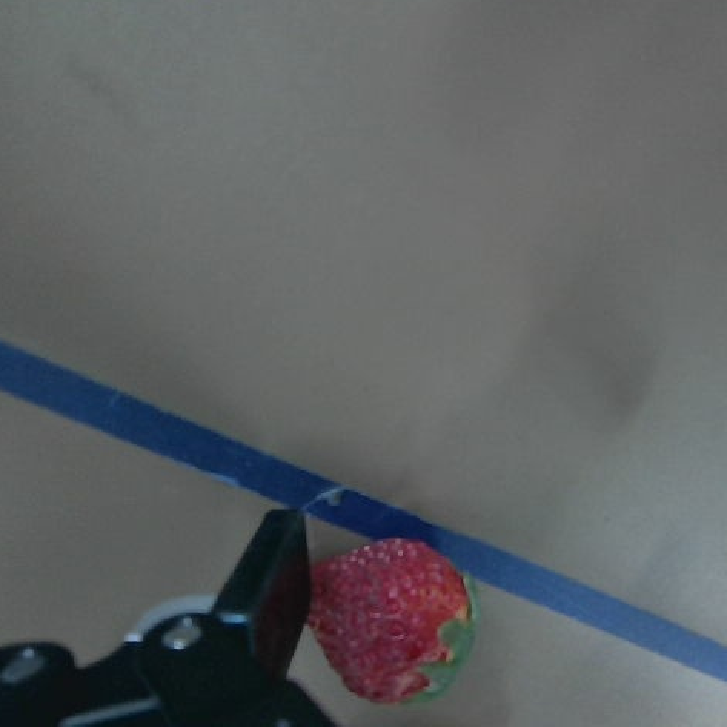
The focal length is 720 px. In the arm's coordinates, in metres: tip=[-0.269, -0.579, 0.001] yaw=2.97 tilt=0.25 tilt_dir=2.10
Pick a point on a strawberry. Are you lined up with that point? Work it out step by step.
Strawberry: pixel (392, 610)
Where the gripper would land: (518, 526)
Gap right in the picture ≈ -0.028 m
Gap up in the picture ≈ -0.001 m
Picture right, in the arm's axes = (cos(yaw), sin(yaw)) = (cos(2.97), sin(2.97)) = (-0.985, 0.171)
Picture up, in the arm's axes = (-sin(yaw), cos(yaw)) = (-0.171, -0.985)
Move = gap right × picture right + gap up × picture up = -0.028 × (-0.985, 0.171) + (-0.001) × (-0.171, -0.985) = (0.028, -0.004) m
Goal = tip + move = (-0.269, -0.579) + (0.028, -0.004) = (-0.241, -0.583) m
Distance to move = √(0.028² + (-0.004)²) = 0.028 m
Lined up (within 0.02 m)? 0.028 ≥ 0.02, so no
